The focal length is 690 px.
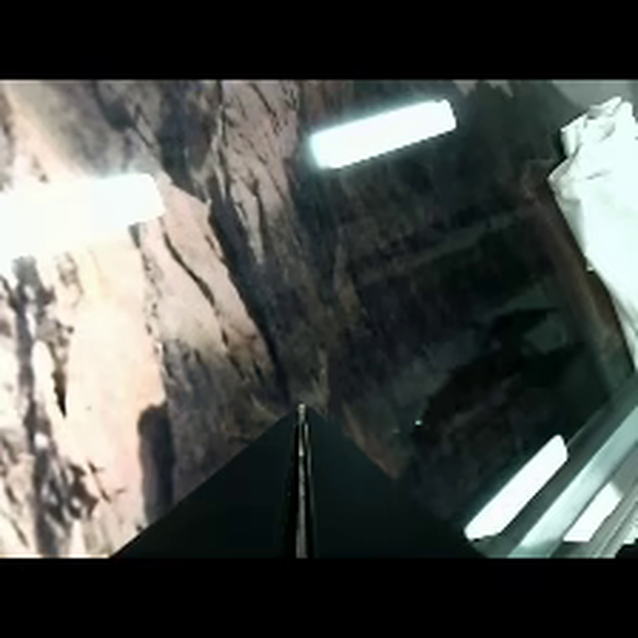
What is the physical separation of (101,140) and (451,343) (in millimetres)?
399

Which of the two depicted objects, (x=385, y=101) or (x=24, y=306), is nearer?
(x=24, y=306)

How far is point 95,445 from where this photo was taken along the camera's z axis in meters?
0.46

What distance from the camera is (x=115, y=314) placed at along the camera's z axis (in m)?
0.47

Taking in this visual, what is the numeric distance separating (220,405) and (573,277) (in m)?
0.56

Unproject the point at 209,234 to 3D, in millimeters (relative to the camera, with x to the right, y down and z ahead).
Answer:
(-68, -74, 532)

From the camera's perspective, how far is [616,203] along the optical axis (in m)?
0.91

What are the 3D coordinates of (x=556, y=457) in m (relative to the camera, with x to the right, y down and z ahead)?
(0.306, 0.150, 0.807)

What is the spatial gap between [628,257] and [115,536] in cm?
78.4

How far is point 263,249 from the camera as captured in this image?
1.851 feet

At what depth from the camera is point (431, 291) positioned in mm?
693

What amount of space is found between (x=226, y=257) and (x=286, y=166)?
0.11m

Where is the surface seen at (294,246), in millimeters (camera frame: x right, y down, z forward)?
(-2, -72, 585)

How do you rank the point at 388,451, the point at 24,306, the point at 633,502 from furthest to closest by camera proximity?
the point at 633,502 > the point at 388,451 > the point at 24,306

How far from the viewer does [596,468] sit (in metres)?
0.83

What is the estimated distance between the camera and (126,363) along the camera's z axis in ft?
1.57

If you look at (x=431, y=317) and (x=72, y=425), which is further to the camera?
(x=431, y=317)

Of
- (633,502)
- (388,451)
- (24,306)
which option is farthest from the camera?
(633,502)

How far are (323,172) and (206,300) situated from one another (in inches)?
7.01

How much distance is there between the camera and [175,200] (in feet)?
1.69

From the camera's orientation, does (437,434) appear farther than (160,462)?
Yes

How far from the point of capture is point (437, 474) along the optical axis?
2.194ft

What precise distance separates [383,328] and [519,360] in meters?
0.22
